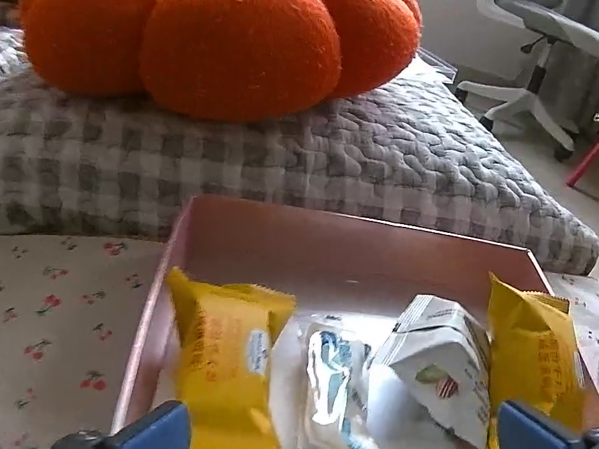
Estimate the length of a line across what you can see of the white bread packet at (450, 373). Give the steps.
True size ≈ 5.3 cm
Edges: (423, 405), (485, 333)
Size in pixels = √((485 − 423)² + (405 − 333)²) = 95 px
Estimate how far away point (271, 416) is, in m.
0.22
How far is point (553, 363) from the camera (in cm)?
25.0
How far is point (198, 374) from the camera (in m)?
0.21
